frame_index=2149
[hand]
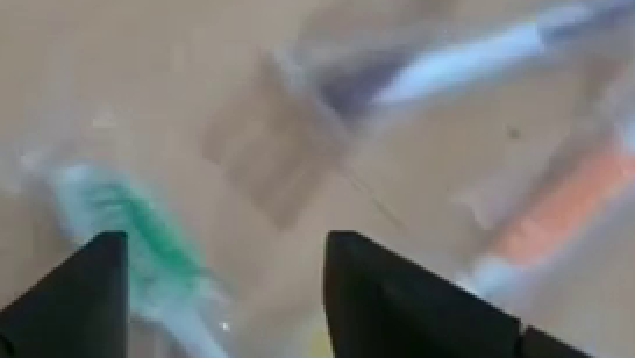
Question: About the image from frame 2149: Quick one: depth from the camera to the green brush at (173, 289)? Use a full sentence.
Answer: The camera is separated from the green brush at (173, 289) by 140 millimetres.

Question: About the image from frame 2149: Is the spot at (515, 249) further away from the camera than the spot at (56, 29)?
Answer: yep

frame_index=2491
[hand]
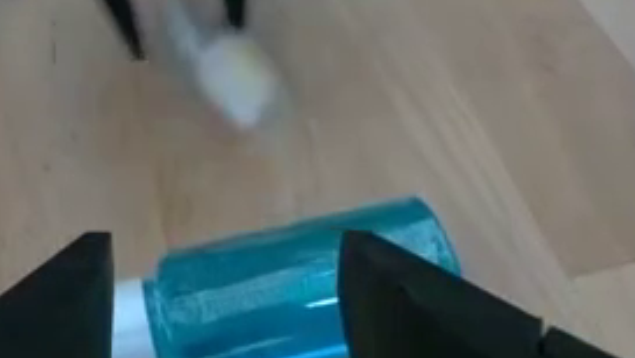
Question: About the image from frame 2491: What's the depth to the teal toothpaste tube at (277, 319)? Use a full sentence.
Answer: The distance from the camera to the teal toothpaste tube at (277, 319) comes out to 172 millimetres.

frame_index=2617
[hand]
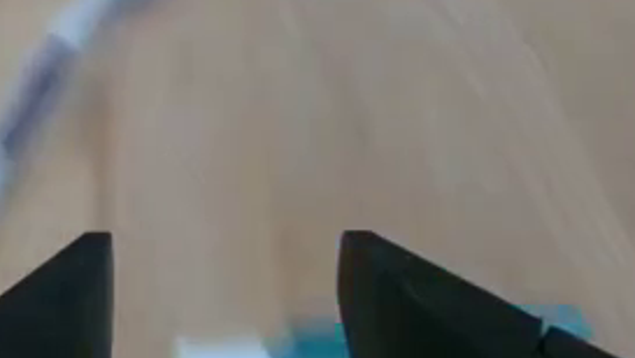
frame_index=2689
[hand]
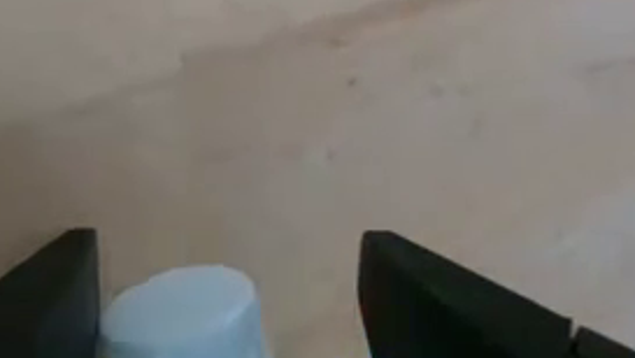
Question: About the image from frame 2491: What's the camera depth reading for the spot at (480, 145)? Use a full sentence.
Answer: Along the camera's viewing axis, the spot at (480, 145) is 221 millimetres out.

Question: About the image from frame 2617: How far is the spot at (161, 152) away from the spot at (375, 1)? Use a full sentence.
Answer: The distance separating the spot at (161, 152) and the spot at (375, 1) is roughly 103 millimetres.

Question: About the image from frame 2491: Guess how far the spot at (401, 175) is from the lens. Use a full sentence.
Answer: Along the camera's viewing axis, the spot at (401, 175) is 214 millimetres out.

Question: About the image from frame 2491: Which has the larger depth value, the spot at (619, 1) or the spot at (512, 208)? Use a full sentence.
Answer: Looking at the spot at (619, 1) and the spot at (512, 208), the one further back is the spot at (619, 1).

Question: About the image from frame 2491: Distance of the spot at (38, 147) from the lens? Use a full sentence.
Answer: The photo places the spot at (38, 147) at a depth of 218 millimetres.

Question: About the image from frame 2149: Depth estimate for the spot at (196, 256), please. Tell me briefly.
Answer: The spot at (196, 256) is at a depth of 146 millimetres.

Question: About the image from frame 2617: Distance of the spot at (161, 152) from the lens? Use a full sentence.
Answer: In camera coordinates, the spot at (161, 152) has a depth of 225 millimetres.

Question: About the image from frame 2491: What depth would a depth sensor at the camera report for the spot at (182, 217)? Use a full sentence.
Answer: From where the picture was taken, the spot at (182, 217) is about 205 millimetres away.

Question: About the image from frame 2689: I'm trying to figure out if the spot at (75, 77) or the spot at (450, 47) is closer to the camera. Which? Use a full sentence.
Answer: Of the spot at (75, 77) and the spot at (450, 47), the camera is closer to the spot at (75, 77).

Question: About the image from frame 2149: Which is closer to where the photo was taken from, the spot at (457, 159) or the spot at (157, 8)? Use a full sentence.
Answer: Checking the spot at (457, 159) against the spot at (157, 8), the one with less depth is the spot at (157, 8).

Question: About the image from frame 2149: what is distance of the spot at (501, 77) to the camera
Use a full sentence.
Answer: The estimated depth of the spot at (501, 77) from the camera is 199 millimetres.

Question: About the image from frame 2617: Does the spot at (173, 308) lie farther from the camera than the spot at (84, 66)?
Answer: nope

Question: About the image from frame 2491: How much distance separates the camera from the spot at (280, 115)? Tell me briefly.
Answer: The camera depth at the spot at (280, 115) is 226 millimetres.

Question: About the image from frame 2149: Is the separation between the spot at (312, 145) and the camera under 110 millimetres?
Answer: nope

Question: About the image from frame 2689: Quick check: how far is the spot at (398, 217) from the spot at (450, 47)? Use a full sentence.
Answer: The distance of the spot at (398, 217) from the spot at (450, 47) is about 31 millimetres.

